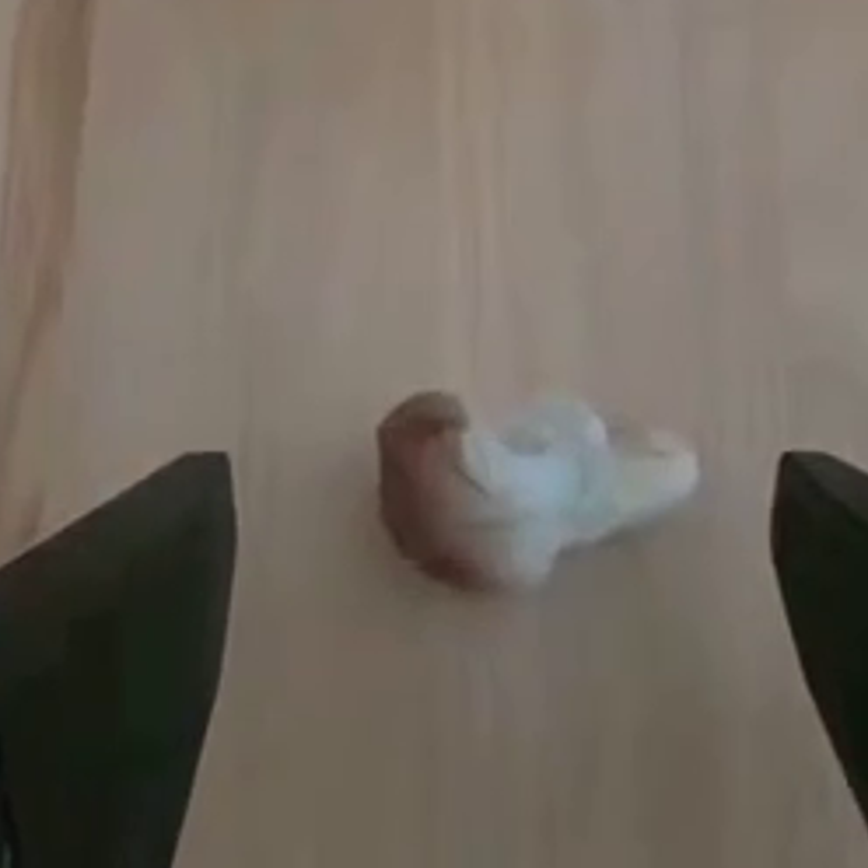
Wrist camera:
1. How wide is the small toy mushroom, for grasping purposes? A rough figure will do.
approximately 21mm
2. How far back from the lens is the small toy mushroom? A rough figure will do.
approximately 119mm
